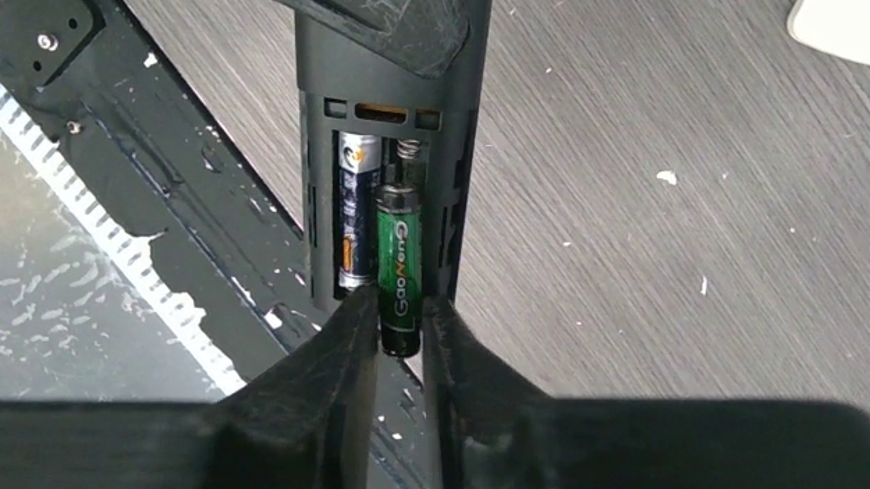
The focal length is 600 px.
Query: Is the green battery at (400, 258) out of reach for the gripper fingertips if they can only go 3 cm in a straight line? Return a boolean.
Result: false
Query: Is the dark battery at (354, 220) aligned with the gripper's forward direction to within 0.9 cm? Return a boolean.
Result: false
